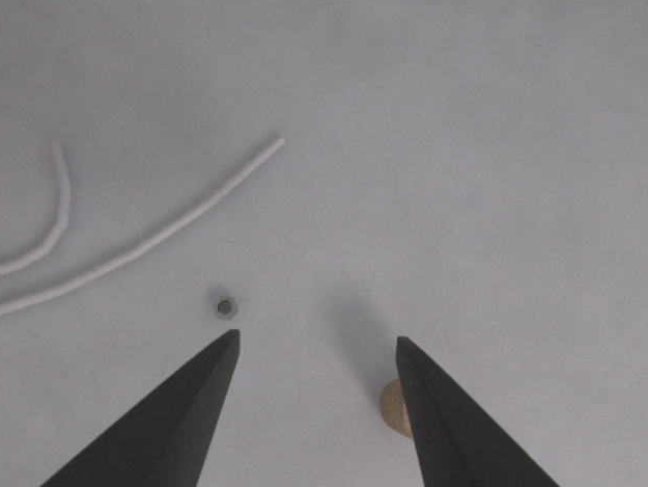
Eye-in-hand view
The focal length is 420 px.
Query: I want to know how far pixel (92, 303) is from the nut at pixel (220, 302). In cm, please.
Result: Roughly 7.3 centimeters.
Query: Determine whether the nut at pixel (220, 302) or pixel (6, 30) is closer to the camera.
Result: The nut at pixel (220, 302).
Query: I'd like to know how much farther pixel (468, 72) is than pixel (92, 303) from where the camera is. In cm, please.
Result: Roughly 7.6 centimeters.
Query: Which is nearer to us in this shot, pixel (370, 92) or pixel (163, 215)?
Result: Pixel (163, 215).
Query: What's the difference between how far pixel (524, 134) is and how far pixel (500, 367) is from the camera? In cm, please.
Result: Roughly 5.1 centimeters.
